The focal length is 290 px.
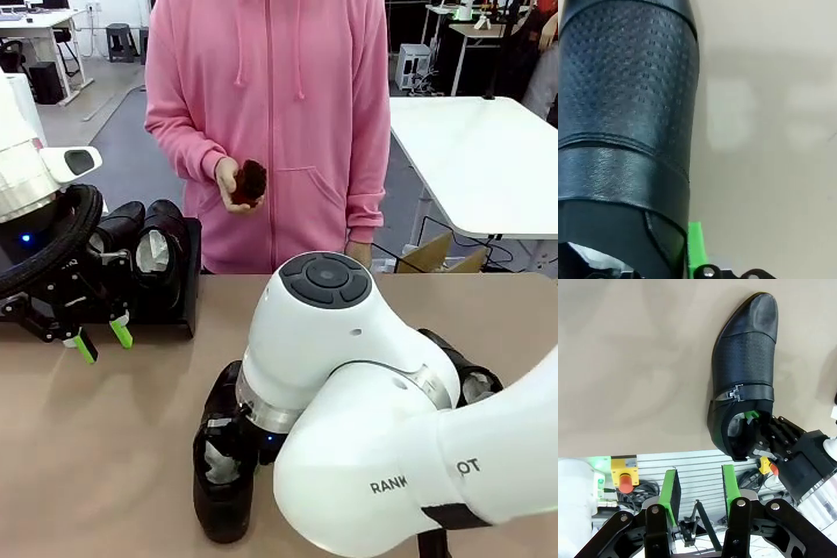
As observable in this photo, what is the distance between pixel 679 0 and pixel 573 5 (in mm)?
54

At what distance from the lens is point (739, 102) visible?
0.18 m

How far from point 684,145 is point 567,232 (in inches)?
2.37

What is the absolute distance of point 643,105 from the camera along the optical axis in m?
0.11

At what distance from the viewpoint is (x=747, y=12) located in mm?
167

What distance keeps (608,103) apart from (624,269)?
6.4 cm

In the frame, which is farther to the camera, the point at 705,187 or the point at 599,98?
the point at 705,187

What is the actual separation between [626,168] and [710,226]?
11.0 centimetres

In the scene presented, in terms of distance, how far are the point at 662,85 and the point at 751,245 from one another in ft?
0.44

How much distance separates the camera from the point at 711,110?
0.18 metres

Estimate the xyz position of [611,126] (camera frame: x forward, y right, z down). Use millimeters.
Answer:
(108, -32, -5)

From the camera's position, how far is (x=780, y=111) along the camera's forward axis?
0.579 ft

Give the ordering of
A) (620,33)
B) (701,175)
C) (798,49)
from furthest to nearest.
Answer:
(701,175)
(798,49)
(620,33)

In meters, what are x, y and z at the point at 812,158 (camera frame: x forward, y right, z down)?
(0.179, 0.074, 0.012)

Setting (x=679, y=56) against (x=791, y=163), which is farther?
(x=791, y=163)

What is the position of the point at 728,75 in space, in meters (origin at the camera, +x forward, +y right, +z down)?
(0.176, 0.019, -0.039)

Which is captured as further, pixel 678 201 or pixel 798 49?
pixel 798 49

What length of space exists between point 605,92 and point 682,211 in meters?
0.06

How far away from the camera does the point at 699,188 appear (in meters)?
0.19

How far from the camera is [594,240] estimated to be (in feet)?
0.30

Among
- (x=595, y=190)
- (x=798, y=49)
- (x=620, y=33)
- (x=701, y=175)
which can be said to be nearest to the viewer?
(x=595, y=190)

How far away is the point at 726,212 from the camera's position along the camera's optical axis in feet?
0.63

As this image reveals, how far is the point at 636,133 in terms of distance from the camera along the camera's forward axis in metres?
0.11
